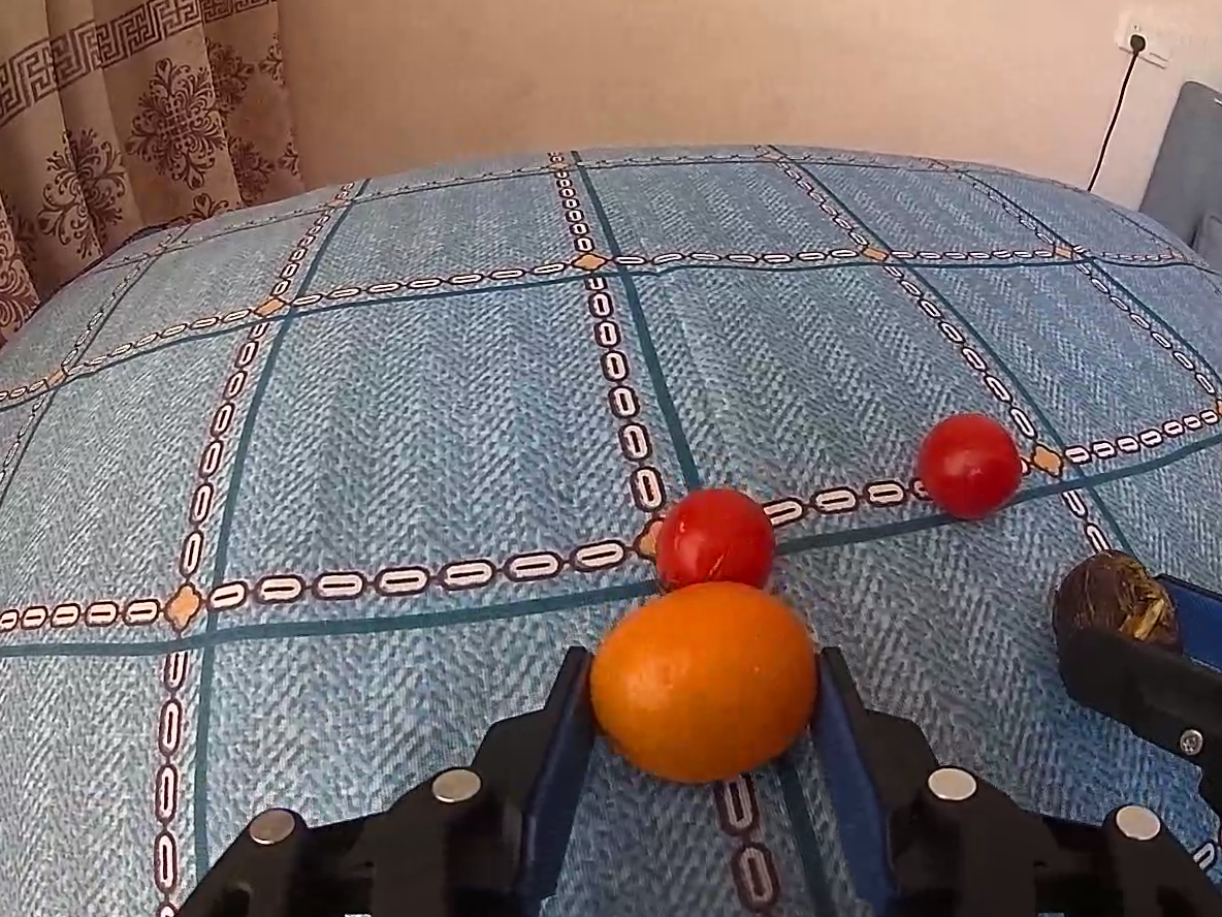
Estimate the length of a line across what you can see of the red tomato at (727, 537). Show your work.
Real span: about 2.6 cm
Edge pixels: (655, 540), (773, 536)
Span in pixels = sqrt((773 - 655)^2 + (540 - 536)^2) = 118 px
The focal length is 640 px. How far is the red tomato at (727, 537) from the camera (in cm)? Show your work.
Depth = focal length * real span / span in pixels = 640 * 2.6 / 118 = 14.1 cm
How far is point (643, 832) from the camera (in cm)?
11.1
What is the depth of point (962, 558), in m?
0.159
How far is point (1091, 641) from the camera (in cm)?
11.9
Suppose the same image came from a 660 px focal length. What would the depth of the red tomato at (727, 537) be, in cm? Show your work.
Depth = focal length * real span / span in pixels = 660 * 2.6 / 118 = 14.5 cm
